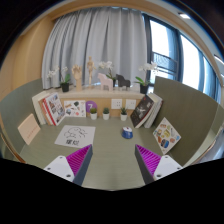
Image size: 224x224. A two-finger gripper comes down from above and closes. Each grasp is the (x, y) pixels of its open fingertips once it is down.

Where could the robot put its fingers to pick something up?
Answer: [[120, 132], [133, 134]]

